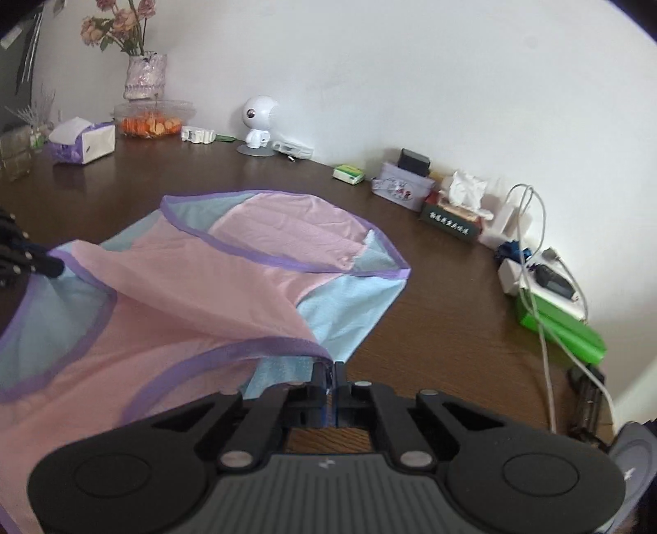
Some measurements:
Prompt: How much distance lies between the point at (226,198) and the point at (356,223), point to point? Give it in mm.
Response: 183 millimeters.

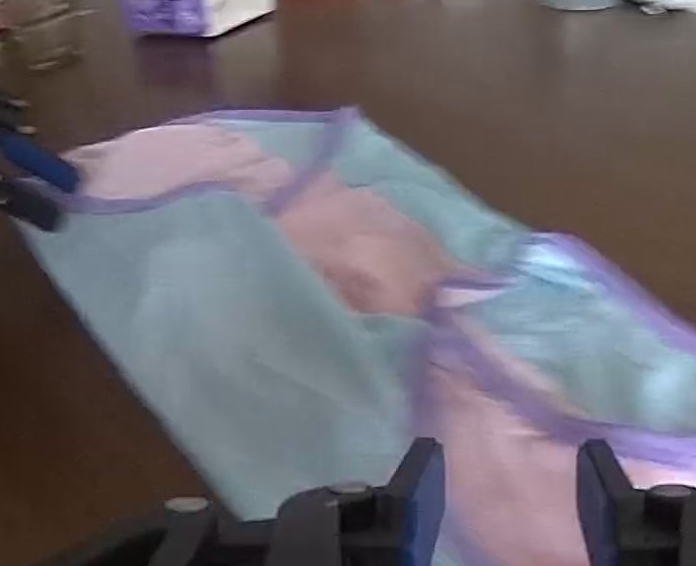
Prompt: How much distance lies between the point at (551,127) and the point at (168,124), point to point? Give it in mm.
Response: 284 millimeters.

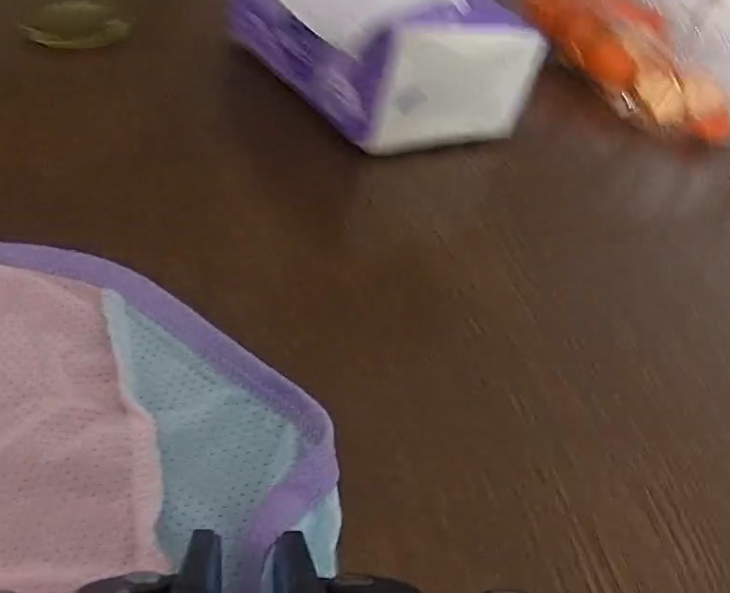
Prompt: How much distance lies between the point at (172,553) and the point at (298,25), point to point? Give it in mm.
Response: 254 millimeters.

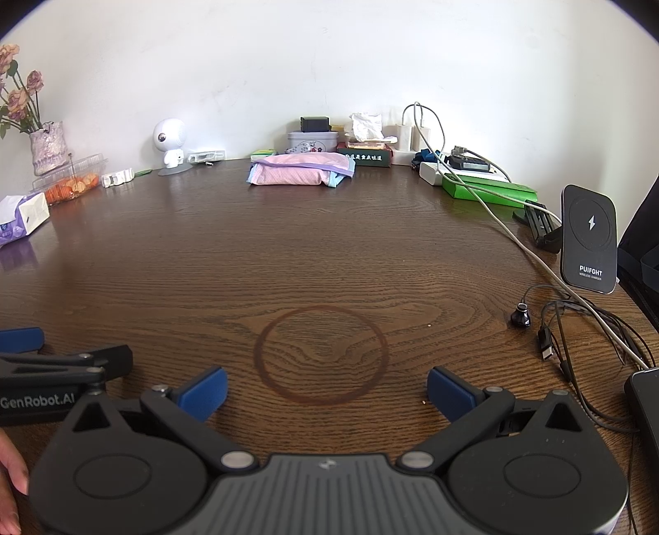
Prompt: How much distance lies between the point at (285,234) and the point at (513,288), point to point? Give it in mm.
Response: 221 millimeters.

